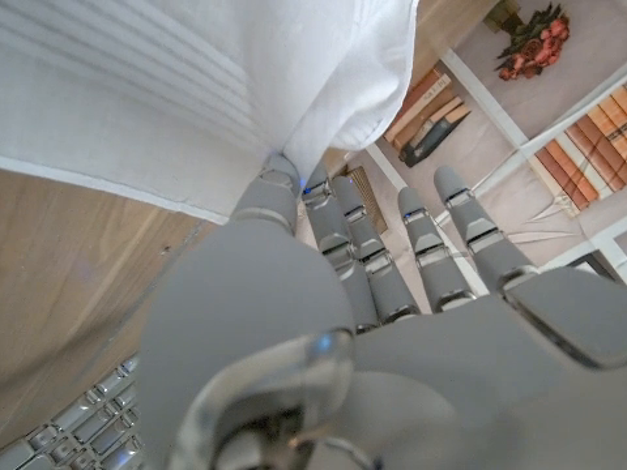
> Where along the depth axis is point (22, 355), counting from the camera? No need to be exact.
about 0.34 m
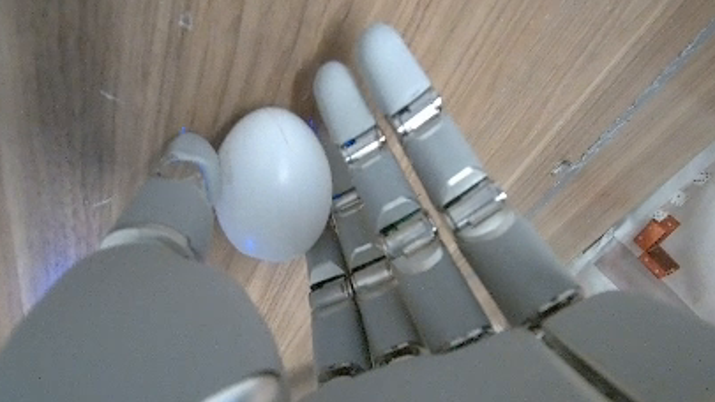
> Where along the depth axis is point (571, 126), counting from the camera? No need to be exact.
about 0.29 m
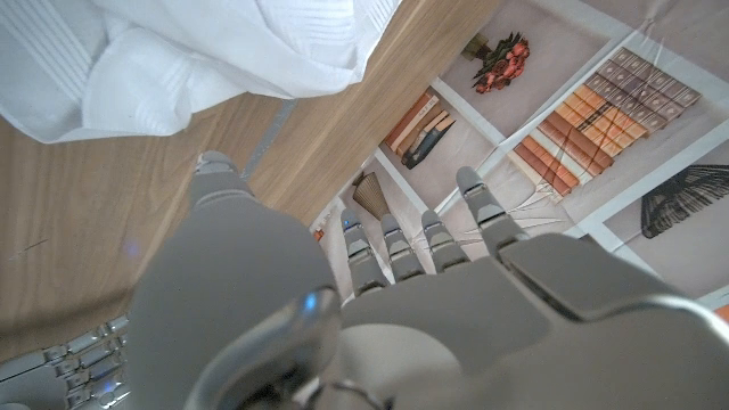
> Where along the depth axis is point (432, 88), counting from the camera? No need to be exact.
about 0.50 m
